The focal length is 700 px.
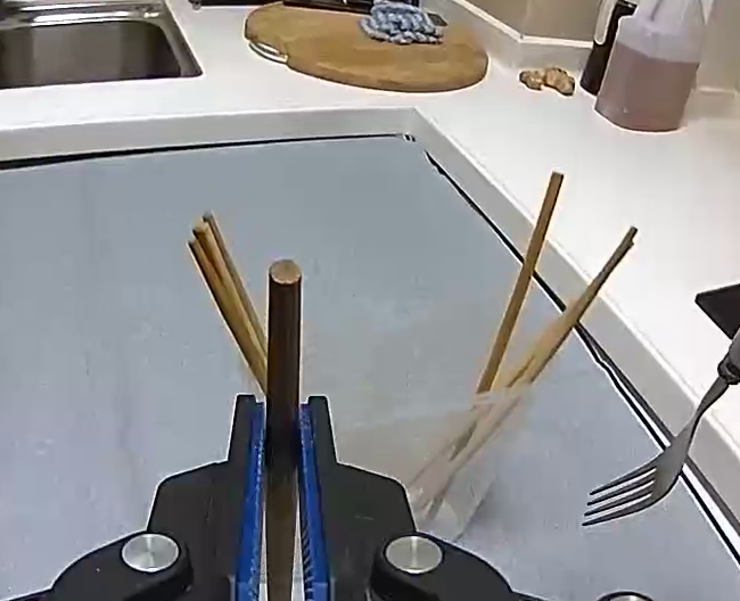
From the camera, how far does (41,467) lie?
40.9 cm

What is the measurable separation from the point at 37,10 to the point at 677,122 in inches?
39.48

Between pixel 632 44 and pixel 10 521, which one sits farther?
pixel 632 44

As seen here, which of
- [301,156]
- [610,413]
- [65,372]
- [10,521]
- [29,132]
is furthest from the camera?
[301,156]

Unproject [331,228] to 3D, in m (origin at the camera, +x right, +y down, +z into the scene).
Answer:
(-0.036, -0.069, 0.667)

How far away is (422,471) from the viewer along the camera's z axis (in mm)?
366

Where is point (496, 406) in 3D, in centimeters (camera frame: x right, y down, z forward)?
(6.3, 5.3, 33.9)

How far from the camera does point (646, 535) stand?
449mm

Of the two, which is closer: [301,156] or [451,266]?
[451,266]

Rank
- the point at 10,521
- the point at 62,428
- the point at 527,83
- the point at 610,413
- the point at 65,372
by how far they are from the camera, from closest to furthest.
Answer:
the point at 10,521 → the point at 62,428 → the point at 65,372 → the point at 610,413 → the point at 527,83

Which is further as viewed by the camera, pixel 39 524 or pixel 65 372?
pixel 65 372

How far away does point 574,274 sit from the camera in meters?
0.60

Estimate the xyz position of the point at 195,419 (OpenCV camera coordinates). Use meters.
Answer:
(-0.119, 0.083, 0.468)

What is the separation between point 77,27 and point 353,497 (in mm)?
1067

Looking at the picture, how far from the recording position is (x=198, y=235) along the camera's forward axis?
26.0 centimetres

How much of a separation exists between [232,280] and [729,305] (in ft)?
1.63

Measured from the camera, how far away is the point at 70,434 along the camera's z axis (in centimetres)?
43.3

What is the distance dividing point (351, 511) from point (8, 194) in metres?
0.65

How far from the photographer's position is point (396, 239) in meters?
0.67

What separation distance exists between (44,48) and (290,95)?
0.46 meters

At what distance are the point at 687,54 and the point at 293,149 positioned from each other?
55.1 centimetres

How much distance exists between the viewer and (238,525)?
86 mm

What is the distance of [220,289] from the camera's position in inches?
10.66
